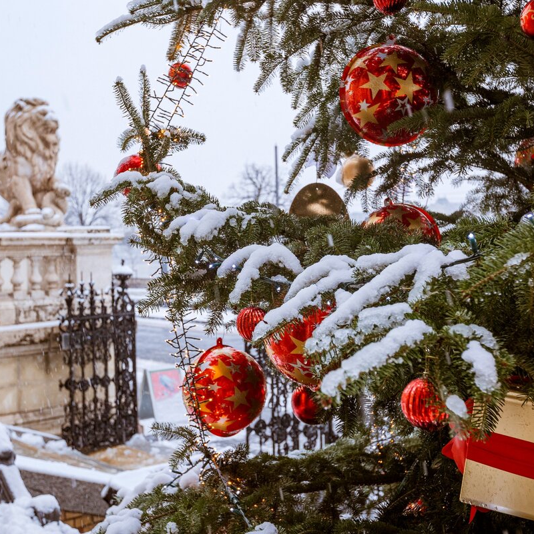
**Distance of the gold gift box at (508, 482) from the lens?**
The camera is 1.30 m from the gold gift box at (508, 482).

